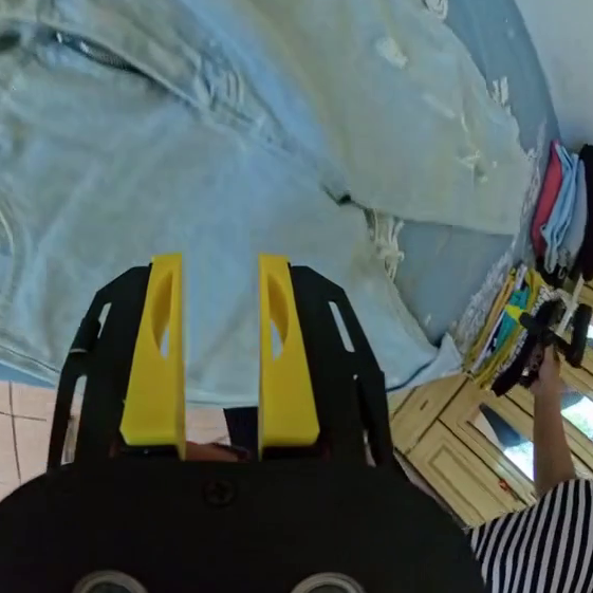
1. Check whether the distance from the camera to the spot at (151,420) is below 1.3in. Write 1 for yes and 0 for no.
0
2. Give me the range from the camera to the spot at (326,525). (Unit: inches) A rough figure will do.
2
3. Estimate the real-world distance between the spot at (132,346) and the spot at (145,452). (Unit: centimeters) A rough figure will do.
3
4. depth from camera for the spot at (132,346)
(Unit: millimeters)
74
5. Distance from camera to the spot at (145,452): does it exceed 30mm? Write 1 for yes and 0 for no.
1
